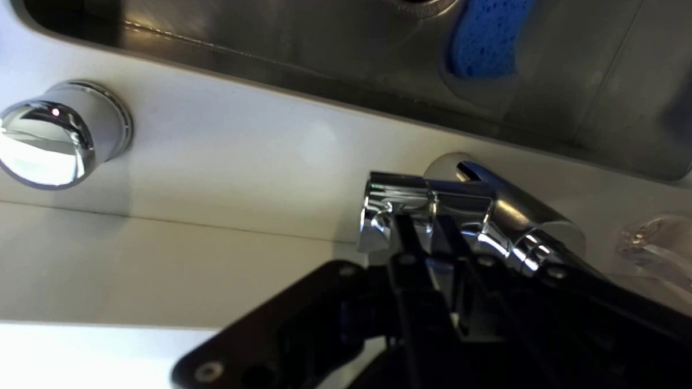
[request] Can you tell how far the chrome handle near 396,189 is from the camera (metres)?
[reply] Depth: 0.229 m.
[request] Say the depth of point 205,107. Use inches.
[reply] I'd say 9.9 in.
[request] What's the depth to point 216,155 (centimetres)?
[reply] Maybe 26.3 cm.
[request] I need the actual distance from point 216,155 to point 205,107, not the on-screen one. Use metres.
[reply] Looks like 0.030 m.
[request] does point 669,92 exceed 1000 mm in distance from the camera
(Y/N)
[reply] N.
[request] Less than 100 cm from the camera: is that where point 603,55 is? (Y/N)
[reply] Y.
